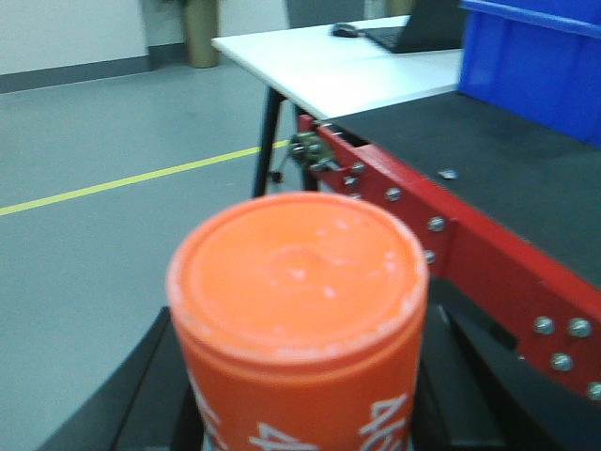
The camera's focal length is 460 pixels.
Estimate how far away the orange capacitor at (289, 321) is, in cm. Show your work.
Physical size ~ 4.3 cm
Edge pixels: (173, 321), (424, 321)
Size in pixels = 424 - 173 = 251 px
Depth = focal length * physical size / size in pixels = 460 * 4.3 / 251 = 7.9 cm
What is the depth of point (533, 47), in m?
0.788
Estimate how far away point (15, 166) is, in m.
2.460
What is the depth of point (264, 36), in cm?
138.0
